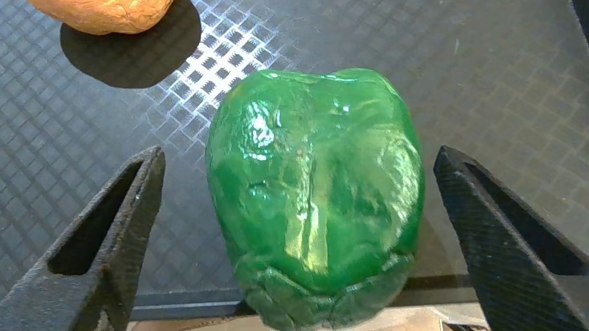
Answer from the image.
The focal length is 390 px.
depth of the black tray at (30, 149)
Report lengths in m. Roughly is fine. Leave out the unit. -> 0.21
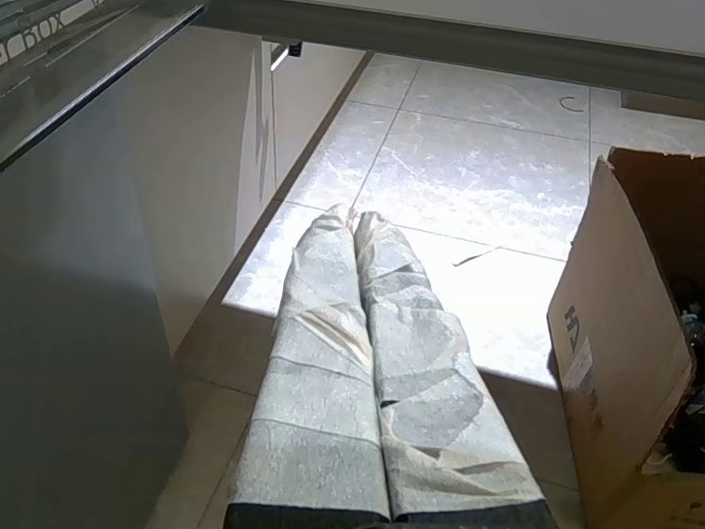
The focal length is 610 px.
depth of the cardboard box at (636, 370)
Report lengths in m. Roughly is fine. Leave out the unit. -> 0.91
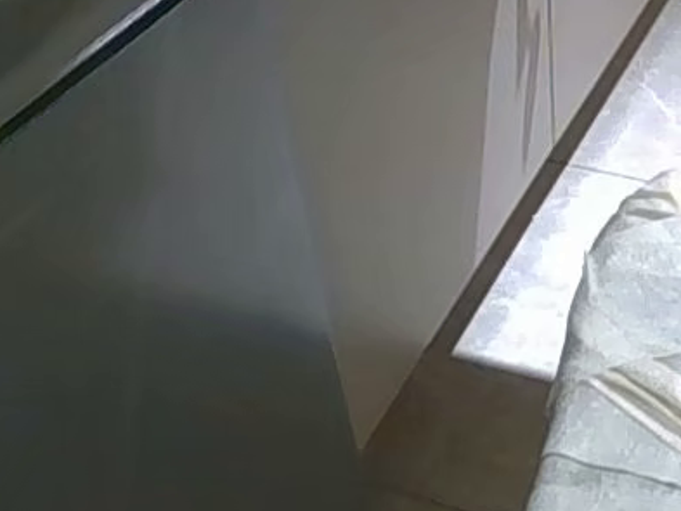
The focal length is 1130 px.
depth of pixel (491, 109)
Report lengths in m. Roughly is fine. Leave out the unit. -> 1.34
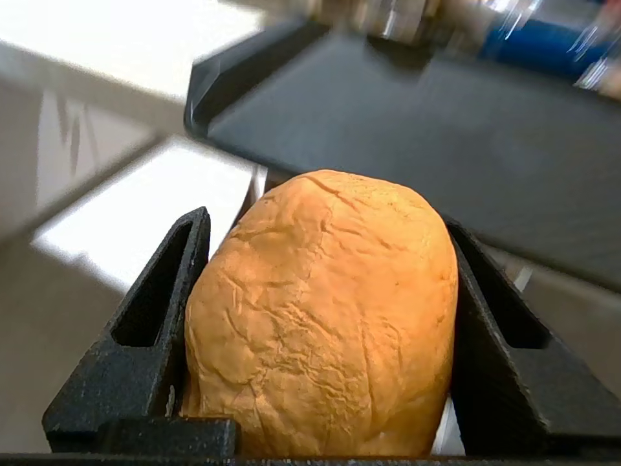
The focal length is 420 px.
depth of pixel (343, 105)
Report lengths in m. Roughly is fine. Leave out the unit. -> 0.36
